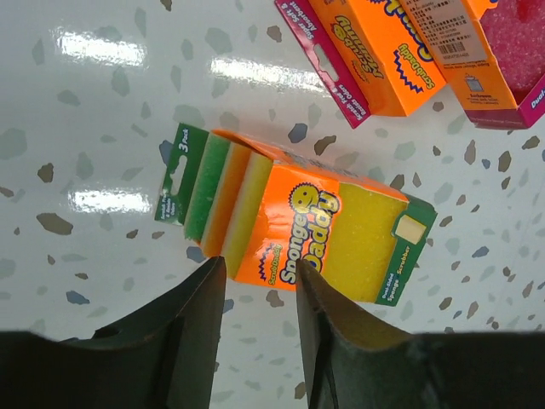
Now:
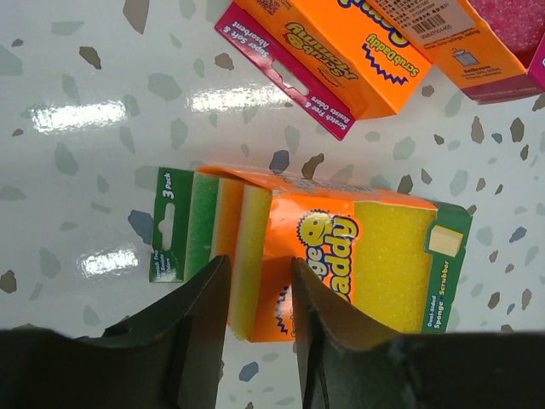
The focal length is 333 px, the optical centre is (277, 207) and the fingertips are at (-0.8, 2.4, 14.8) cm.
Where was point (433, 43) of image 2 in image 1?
[451, 65]
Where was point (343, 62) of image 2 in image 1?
[375, 61]
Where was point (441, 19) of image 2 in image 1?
[462, 46]
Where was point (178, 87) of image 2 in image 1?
[230, 44]
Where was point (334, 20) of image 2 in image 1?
[377, 23]
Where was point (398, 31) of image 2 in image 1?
[426, 47]
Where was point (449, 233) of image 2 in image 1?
[414, 224]
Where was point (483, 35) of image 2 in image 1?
[491, 68]
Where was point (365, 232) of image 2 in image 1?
[345, 209]
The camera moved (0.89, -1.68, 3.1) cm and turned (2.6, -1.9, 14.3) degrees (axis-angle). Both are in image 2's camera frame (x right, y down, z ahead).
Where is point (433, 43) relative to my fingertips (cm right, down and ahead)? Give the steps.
Same point in image 1: (451, 65)
Lens distortion: small
With the camera's turn undone = (451, 65) rotated by (-2.6, 1.9, -14.3) degrees = (423, 41)
Parallax in x = 423 - 433 = -10 px
Pixels from centre = 423 - 277 = 146 px
Depth = (focal length · move right - pixels from centre · move ahead) / parallax = (333 · 0.89 - 146 · 3.1) / (-10) = (296.37 - 452.6) / (-10) = -156.23 / (-10) = 15.6 cm
Right of the camera = (x - centre x) · depth / focal length = (433 - 277) · 15.6 / 333 = 7.3 cm
Down from the camera = (y - centre y) · depth / focal length = (43 - 207) · 15.6 / 333 = -7.7 cm
From the fingertips = (right, down, depth) - fingertips = (7.3, -7.7, 15.6) - (-0.8, 2.4, 14.8) = (8.1, -10.1, 0.8) cm
Between the fingers? no
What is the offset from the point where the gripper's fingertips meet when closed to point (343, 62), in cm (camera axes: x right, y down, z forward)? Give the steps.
Same point in image 1: (375, 61)
Lens distortion: small
With the camera's turn undone = (375, 61) rotated by (-2.6, 1.9, -14.3) degrees = (348, 57)
Parallax in x = 348 - 343 = 5 px, too small to triangulate
Depth by eye ≈ 16.7 cm
Right of the camera = (x - centre x) · depth / focal length = (343 - 277) · 16.7 / 333 = 3.3 cm
Down from the camera = (y - centre y) · depth / focal length = (62 - 207) · 16.7 / 333 = -7.3 cm
From the fingertips = (right, down, depth) - fingertips = (3.3, -7.3, 16.7) - (-0.8, 2.4, 14.8) = (4.1, -9.7, 1.9) cm
Between the fingers? no
